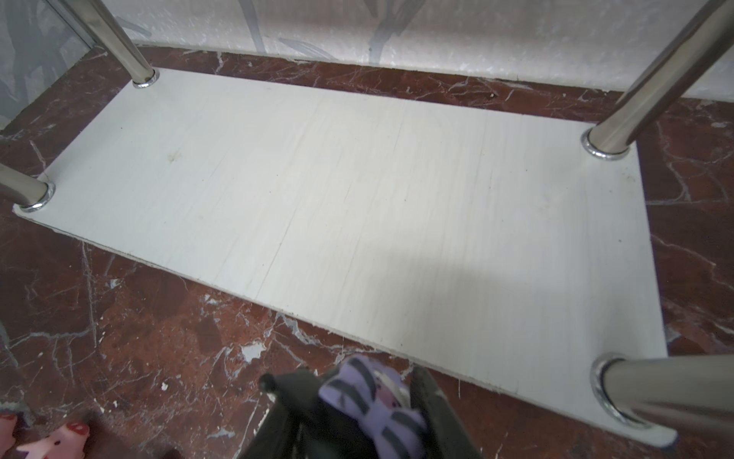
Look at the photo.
Give the depth of the spot at [576, 354] relative to the camera. In inches, please. Tell me briefly.
Answer:
Maybe 5.6 inches.
Say the depth of the spot at [478, 364]. In inches, please. Tell me briefly.
Answer:
Somewhere near 5.7 inches.
How far off is the spot at [160, 200] from whoever took this picture, in inches? Tell me briefly.
Answer:
Estimated at 8.7 inches.
How much is the distance from the spot at [514, 87] to the spot at [604, 371], in inches? Tell me briefly.
Answer:
Roughly 12.0 inches in a straight line.
